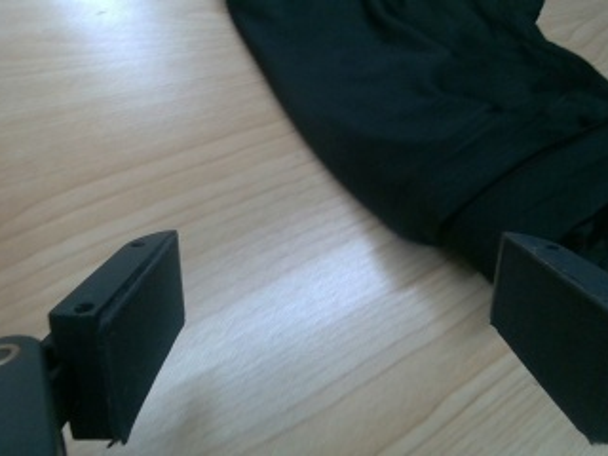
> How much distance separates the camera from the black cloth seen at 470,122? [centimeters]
about 16.7 centimetres
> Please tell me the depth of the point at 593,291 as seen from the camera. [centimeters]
about 6.9 centimetres
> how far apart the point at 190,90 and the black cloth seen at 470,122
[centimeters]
about 13.3 centimetres
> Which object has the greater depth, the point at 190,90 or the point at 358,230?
the point at 190,90
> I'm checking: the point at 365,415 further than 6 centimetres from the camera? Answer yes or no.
yes
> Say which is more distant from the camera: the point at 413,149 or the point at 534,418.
the point at 413,149
